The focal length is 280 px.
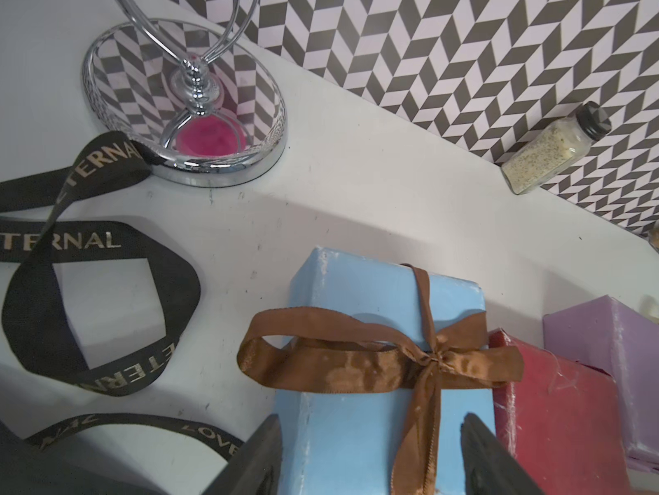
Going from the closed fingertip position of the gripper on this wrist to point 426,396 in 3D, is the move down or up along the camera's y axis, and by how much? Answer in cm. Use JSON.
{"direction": "down", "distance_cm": 2.5}

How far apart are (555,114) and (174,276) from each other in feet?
1.572

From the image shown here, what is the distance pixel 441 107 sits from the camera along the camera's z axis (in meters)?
0.372

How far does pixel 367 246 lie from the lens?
28.8cm

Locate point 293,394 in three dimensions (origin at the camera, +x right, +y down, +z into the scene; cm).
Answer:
(-2.0, 7.8, 15.6)

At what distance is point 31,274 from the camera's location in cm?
18.3

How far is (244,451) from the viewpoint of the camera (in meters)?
0.075

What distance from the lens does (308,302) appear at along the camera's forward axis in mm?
162

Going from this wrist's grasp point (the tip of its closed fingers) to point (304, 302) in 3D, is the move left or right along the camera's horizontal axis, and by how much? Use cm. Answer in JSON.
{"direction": "left", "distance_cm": 2.2}

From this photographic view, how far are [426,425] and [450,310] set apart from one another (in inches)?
2.70

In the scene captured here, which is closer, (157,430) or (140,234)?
(157,430)

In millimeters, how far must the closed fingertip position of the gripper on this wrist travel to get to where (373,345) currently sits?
61

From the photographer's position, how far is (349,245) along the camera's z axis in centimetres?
28.1

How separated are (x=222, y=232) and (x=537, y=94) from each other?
406 mm

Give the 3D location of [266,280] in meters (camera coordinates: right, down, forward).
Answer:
(-0.052, 0.027, 0.240)

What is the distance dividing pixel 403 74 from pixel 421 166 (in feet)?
0.352

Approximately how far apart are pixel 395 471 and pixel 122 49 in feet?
1.180

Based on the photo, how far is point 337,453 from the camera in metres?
0.136

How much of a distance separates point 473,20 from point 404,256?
24.5cm

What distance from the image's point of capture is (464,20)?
0.293 meters

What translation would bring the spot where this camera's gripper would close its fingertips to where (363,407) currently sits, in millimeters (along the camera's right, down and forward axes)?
(12, 28, 54)

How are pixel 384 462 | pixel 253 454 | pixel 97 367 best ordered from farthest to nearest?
pixel 97 367, pixel 384 462, pixel 253 454

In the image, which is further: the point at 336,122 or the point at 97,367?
the point at 336,122

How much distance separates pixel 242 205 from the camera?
25.8 centimetres

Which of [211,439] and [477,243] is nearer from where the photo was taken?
[211,439]

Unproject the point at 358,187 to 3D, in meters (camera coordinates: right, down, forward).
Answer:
(0.035, -0.062, 0.315)

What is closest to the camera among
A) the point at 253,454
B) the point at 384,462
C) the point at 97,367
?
the point at 253,454
